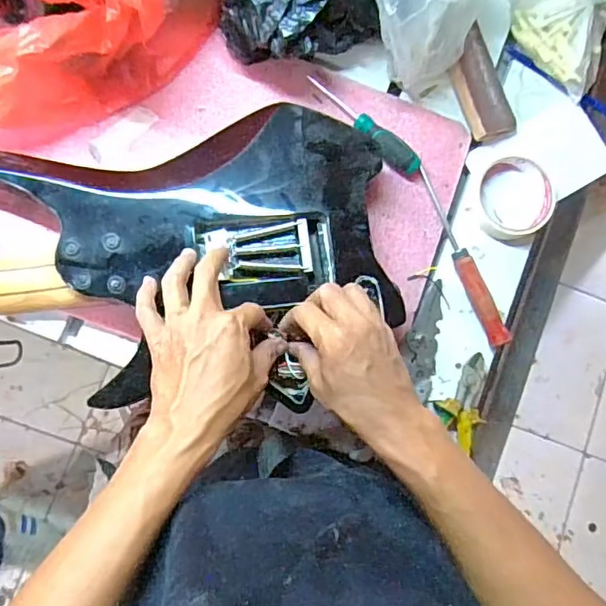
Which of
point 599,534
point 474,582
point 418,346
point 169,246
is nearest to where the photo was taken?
point 474,582

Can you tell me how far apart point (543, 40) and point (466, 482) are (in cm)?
46.0

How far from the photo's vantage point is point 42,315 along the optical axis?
0.527 metres

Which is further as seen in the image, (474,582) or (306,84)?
(306,84)

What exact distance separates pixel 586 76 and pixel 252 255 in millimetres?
396

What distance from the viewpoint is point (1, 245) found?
0.521 m

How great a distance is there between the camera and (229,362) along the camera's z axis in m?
0.403

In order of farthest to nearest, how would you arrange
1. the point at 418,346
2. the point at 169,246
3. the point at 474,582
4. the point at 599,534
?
the point at 599,534, the point at 418,346, the point at 169,246, the point at 474,582

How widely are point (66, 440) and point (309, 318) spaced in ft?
3.429

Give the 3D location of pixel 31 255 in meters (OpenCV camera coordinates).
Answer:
(-0.266, -0.047, 0.529)

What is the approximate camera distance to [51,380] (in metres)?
1.248

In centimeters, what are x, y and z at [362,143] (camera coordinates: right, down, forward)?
(5.6, -15.1, 50.8)

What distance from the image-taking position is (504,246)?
57.1 cm

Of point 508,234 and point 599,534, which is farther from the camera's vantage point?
point 599,534

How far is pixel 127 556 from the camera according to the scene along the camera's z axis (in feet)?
1.121

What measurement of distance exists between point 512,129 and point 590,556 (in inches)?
46.90

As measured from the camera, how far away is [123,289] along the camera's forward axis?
47.3 cm

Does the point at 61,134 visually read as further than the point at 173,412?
Yes

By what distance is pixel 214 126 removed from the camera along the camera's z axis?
21.68 inches

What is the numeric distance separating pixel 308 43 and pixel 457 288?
0.924 feet

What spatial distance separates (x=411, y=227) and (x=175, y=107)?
271 mm

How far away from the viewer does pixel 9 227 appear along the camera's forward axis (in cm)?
52.3

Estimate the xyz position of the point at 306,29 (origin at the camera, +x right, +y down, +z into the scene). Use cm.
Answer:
(0.3, -24.3, 47.7)
